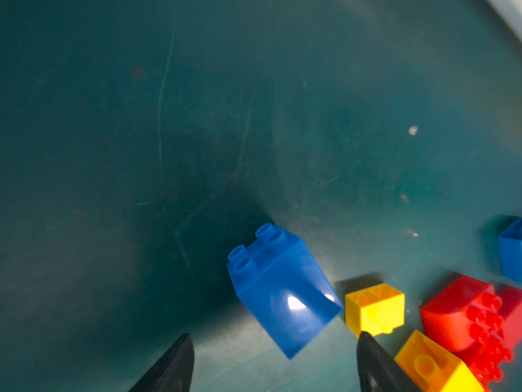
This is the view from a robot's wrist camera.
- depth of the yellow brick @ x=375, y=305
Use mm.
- 123 millimetres
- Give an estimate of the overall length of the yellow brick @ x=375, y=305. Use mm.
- 35 millimetres
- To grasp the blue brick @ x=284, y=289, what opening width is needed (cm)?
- 3.1 centimetres
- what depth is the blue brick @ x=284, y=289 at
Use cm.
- 8.4 centimetres
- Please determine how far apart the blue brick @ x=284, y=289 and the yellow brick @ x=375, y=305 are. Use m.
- 0.069 metres
